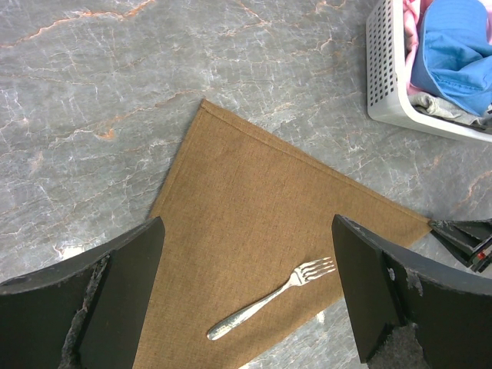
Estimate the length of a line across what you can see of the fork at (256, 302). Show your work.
Actual size ≈ 20.0 cm
Edges: (208, 331), (329, 260)
Size in pixels = √((329 - 208)² + (331 - 260)²) = 140 px
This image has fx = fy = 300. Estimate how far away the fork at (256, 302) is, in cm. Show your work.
Depth = focal length × actual size / size in pixels = 300 × 20.0 / 140 = 42.9 cm
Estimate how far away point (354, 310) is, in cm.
11.9
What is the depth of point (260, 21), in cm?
45.3
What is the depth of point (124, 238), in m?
0.113
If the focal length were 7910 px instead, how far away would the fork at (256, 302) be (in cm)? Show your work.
Depth = focal length × actual size / size in pixels = 7910 × 20.0 / 140 = 1130.0 cm
